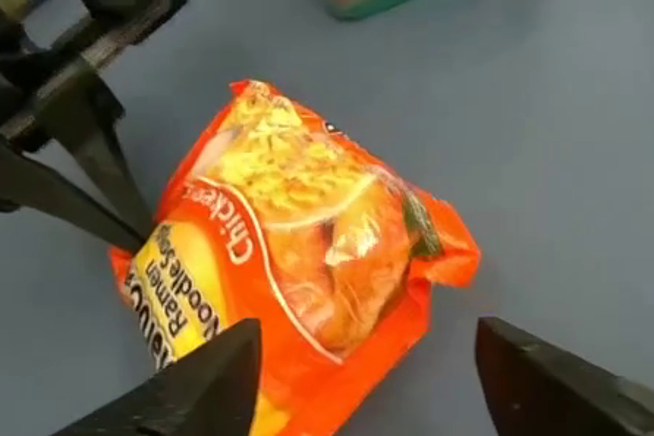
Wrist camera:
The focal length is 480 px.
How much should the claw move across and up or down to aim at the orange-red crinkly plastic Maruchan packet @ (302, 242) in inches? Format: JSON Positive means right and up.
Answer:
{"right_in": -0.8, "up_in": 0.4}
